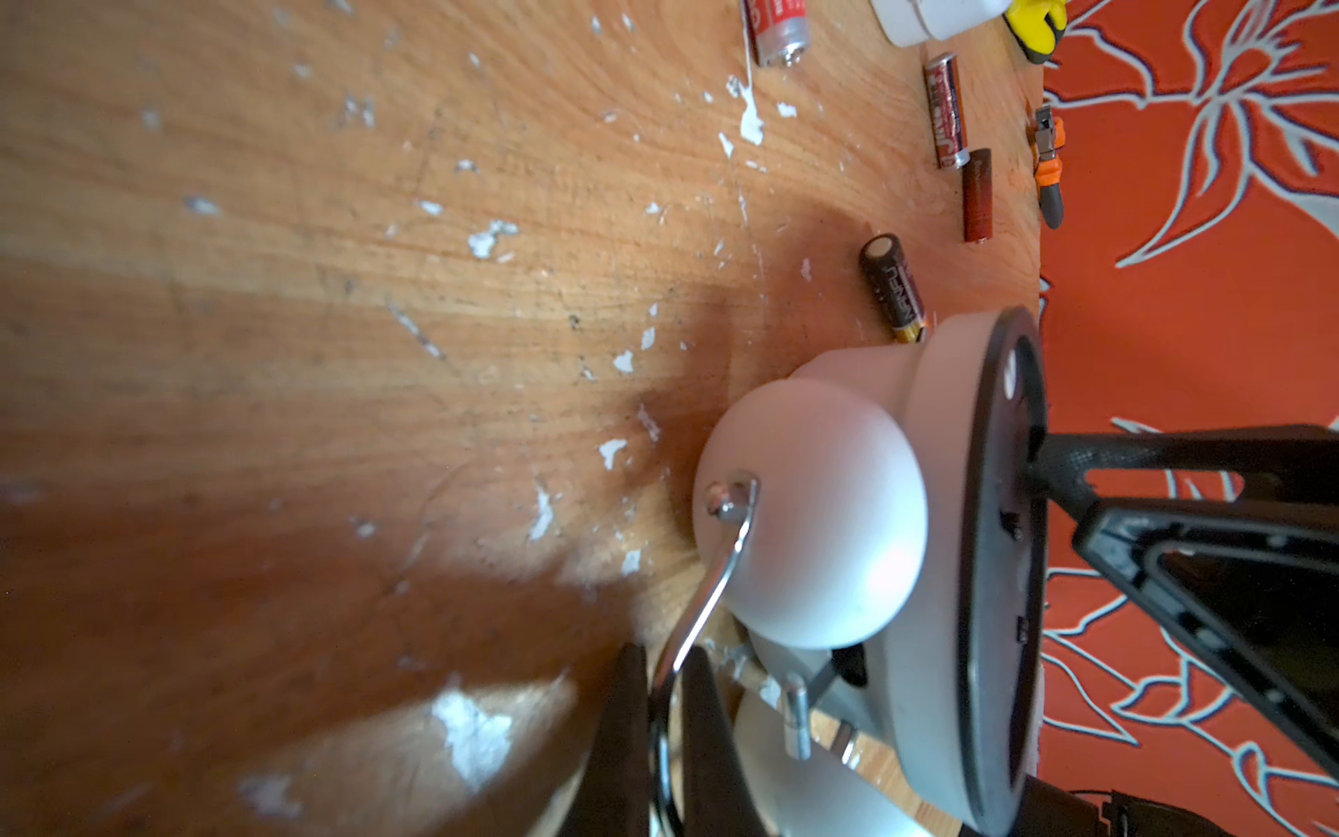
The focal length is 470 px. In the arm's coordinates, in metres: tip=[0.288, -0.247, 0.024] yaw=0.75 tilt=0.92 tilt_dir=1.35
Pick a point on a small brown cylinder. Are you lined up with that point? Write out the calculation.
Small brown cylinder: pixel (978, 201)
Spot straight below the gripper: (646, 653)
Gap right in the picture ≈ 0.253 m
Gap up in the picture ≈ 0.162 m
Picture right, in the arm's axes = (cos(yaw), sin(yaw)) = (cos(0.75), sin(0.75)) = (0.732, 0.682)
Picture up, in the arm's axes = (-sin(yaw), cos(yaw)) = (-0.682, 0.732)
Move = gap right · picture right + gap up · picture up = 0.253 · (0.732, 0.682) + 0.162 · (-0.682, 0.732) = (0.075, 0.291) m
Target = tip + move = (0.288, -0.247) + (0.075, 0.291) = (0.363, 0.044) m
Length of the move = √(0.075² + 0.291²) = 0.301 m
Lined up (within 0.02 m)? 0.301 ≥ 0.02, so no
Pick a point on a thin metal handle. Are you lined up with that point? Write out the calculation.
Thin metal handle: pixel (732, 501)
Spot straight below the gripper: (646, 653)
Gap right in the picture ≈ 0.002 m
Gap up in the picture ≈ 0.033 m
Picture right, in the arm's axes = (cos(yaw), sin(yaw)) = (cos(0.75), sin(0.75)) = (0.732, 0.682)
Picture up, in the arm's axes = (-sin(yaw), cos(yaw)) = (-0.682, 0.732)
Move = gap right · picture right + gap up · picture up = 0.002 · (0.732, 0.682) + 0.033 · (-0.682, 0.732) = (-0.021, 0.026) m
Target = tip + move = (0.288, -0.247) + (-0.021, 0.026) = (0.267, -0.221) m
Length of the move = √((-0.021)² + 0.026²) = 0.033 m
Lined up (within 0.02 m)? 0.033 ≥ 0.02, so no
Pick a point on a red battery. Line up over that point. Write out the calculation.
Red battery: pixel (778, 27)
Spot straight below the gripper: (646, 653)
Gap right in the picture ≈ 0.033 m
Gap up in the picture ≈ 0.140 m
Picture right, in the arm's axes = (cos(yaw), sin(yaw)) = (cos(0.75), sin(0.75)) = (0.732, 0.682)
Picture up, in the arm's axes = (-sin(yaw), cos(yaw)) = (-0.682, 0.732)
Move = gap right · picture right + gap up · picture up = 0.033 · (0.732, 0.682) + 0.140 · (-0.682, 0.732) = (-0.071, 0.125) m
Target = tip + move = (0.288, -0.247) + (-0.071, 0.125) = (0.217, -0.122) m
Length of the move = √((-0.071)² + 0.125²) = 0.144 m
Lined up already (within 0.02 m)? 0.144 ≥ 0.02, so no
